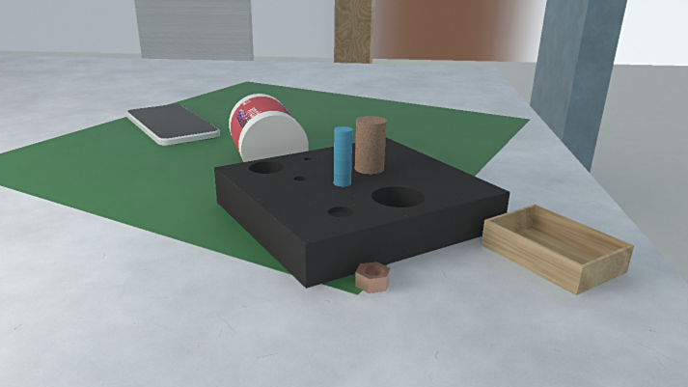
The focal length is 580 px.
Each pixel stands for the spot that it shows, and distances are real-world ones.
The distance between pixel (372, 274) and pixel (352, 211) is 5 cm.
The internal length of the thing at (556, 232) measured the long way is 7 cm.
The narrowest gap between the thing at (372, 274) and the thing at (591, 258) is 9 cm.
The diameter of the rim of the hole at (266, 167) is 3 cm.
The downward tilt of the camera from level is 22°.
